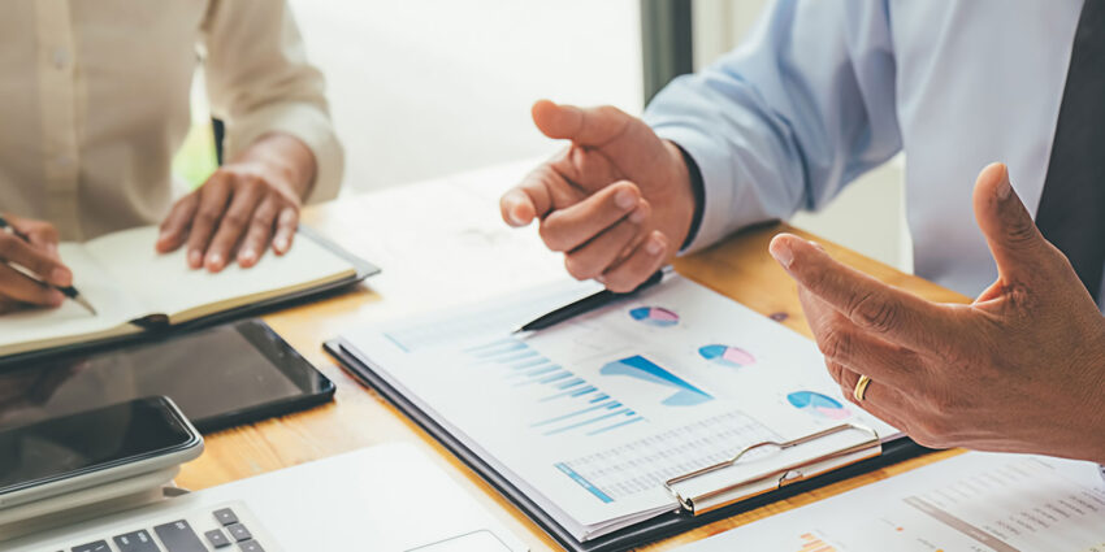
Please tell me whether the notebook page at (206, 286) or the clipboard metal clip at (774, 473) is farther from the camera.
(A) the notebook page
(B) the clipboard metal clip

(A) the notebook page

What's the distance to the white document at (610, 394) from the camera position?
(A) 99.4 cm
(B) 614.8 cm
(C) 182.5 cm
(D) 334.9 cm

(A) 99.4 cm

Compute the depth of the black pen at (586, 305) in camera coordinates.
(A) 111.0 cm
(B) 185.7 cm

(A) 111.0 cm

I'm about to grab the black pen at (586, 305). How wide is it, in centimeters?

0.9 cm

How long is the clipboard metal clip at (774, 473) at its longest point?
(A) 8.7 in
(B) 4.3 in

(B) 4.3 in

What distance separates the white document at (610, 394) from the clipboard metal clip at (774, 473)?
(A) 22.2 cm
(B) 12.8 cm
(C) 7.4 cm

(B) 12.8 cm

